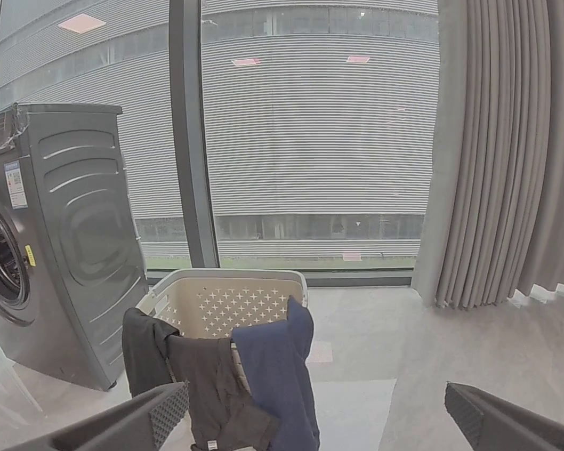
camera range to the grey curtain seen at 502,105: 76 cm
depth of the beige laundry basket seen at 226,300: 76 cm
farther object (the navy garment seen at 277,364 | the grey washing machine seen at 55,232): the grey washing machine
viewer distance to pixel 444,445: 48 cm
